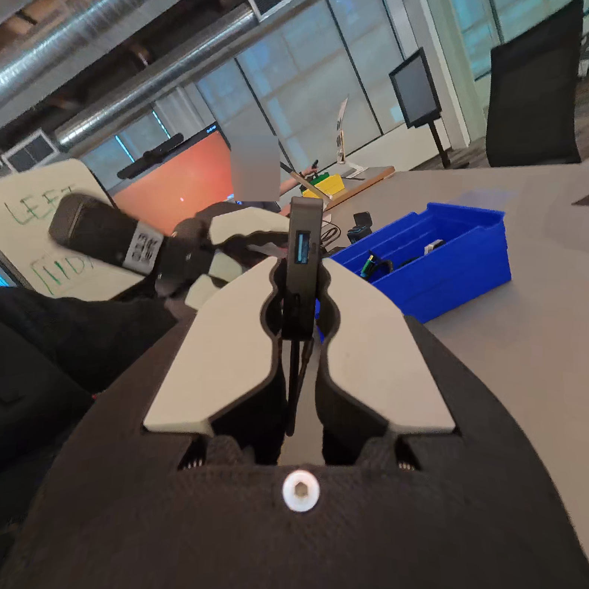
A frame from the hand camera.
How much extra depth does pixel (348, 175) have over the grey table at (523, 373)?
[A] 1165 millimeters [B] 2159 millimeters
[B]

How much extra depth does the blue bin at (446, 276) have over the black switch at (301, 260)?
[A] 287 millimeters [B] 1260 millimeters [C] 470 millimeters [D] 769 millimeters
[A]

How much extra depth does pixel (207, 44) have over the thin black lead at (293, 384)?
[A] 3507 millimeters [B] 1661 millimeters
[A]

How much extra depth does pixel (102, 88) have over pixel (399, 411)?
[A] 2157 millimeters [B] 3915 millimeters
[B]

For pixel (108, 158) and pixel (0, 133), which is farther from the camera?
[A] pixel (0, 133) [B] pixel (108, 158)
[B]

